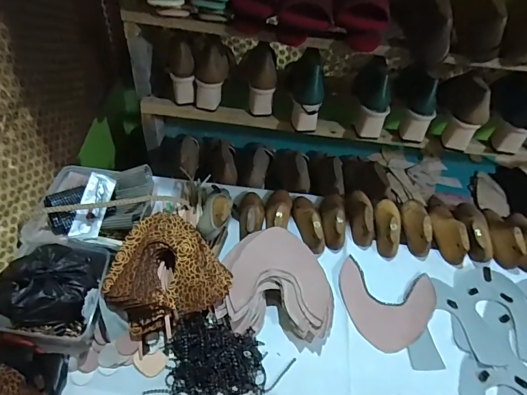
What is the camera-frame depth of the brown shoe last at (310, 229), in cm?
76.5
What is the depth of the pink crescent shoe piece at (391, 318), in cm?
67.8
